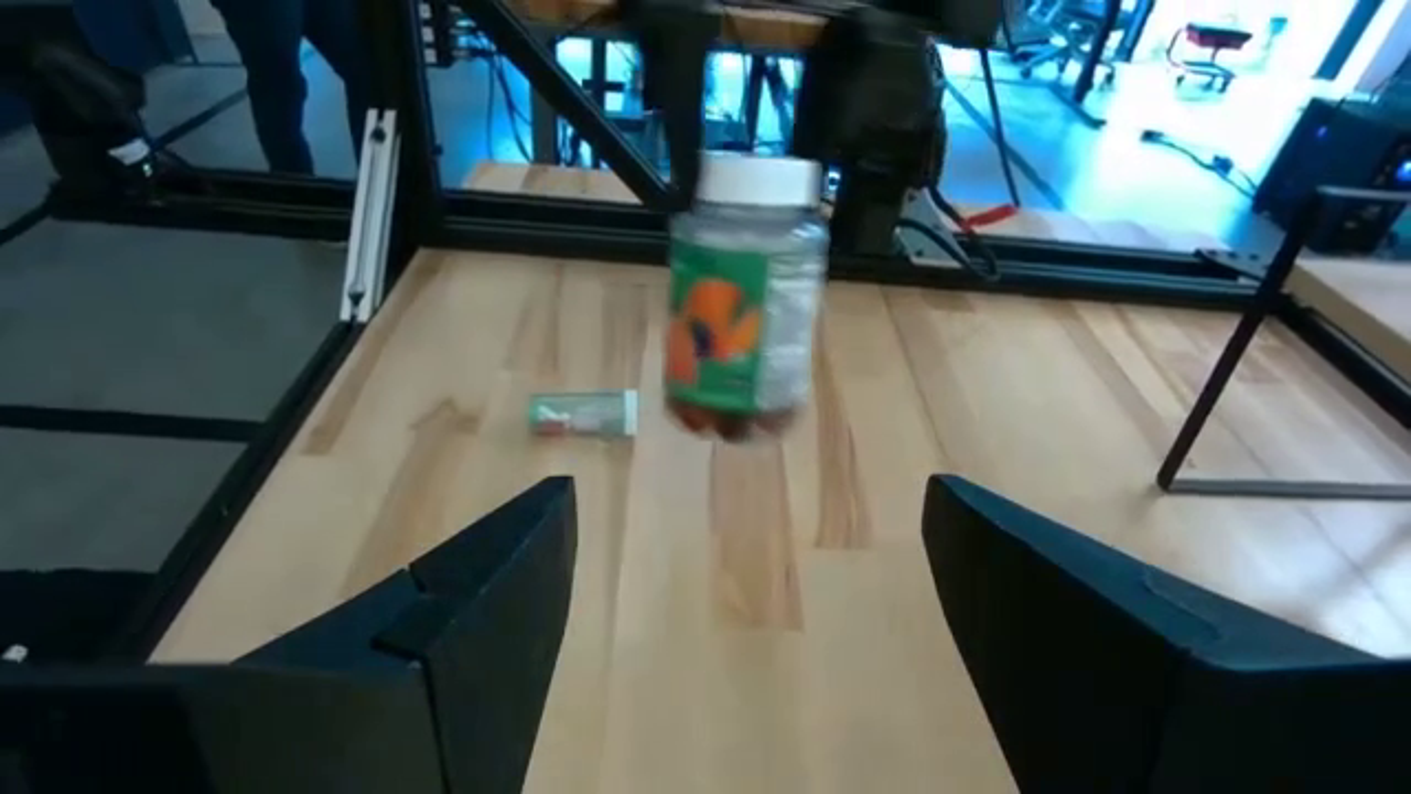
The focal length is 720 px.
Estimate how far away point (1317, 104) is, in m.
2.794
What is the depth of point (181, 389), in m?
1.550
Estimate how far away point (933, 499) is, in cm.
10.5
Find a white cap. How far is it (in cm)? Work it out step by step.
Location: (741, 179)
Endpoints: (700, 176), (819, 183)
Size in the image = sqrt((819 - 700)^2 + (183 - 176)^2) = 119 px
True size ≈ 4.6 cm
Depth = focal length * true size / size in the image = 720 * 4.6 / 119 = 27.8 cm
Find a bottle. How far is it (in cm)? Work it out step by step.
Location: (752, 232)
Endpoints: (740, 440), (753, 158)
Size in the image = sqrt((753 - 740)^2 + (440 - 158)^2) = 282 px
True size ≈ 11.2 cm
Depth = focal length * true size / size in the image = 720 * 11.2 / 282 = 28.6 cm
